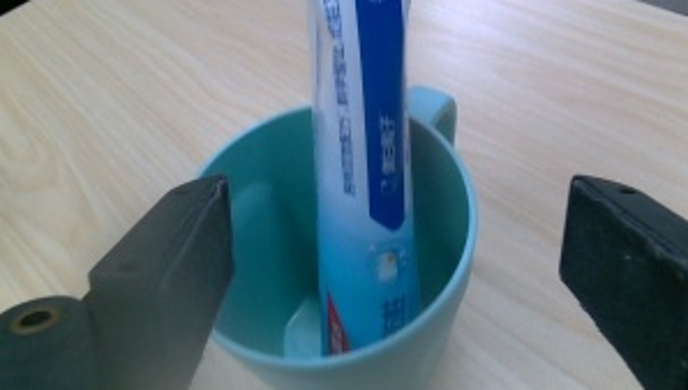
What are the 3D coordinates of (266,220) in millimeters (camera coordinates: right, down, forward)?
(-29, 9, 191)

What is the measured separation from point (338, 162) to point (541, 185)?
160mm

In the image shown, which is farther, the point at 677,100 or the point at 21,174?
the point at 21,174

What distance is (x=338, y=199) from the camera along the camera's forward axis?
134 mm

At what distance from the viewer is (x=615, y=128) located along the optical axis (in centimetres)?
26.6

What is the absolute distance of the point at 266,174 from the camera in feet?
0.591

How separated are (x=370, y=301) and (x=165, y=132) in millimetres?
225

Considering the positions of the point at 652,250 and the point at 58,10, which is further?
the point at 58,10

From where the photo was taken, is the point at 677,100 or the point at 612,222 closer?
the point at 612,222

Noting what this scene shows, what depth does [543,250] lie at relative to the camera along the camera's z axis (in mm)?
232

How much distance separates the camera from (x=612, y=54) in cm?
29.9

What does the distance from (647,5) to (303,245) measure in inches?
11.11

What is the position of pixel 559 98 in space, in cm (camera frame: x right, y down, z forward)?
(12.5, -5.6, 28.5)

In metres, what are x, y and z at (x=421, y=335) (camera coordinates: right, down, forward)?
(0.019, 0.034, 0.122)

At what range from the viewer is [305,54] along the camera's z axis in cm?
34.6

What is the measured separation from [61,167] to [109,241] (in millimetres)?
79

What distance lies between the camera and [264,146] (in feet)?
0.566

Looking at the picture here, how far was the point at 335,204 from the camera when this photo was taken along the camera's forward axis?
0.135 metres

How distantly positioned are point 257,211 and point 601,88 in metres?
0.217

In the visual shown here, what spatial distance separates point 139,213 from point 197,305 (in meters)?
0.222

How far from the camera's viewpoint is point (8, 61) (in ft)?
1.326

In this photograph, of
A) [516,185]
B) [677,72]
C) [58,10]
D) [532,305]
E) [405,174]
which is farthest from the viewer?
[58,10]

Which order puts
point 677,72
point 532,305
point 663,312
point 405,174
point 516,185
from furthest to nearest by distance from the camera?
point 677,72 → point 516,185 → point 532,305 → point 405,174 → point 663,312
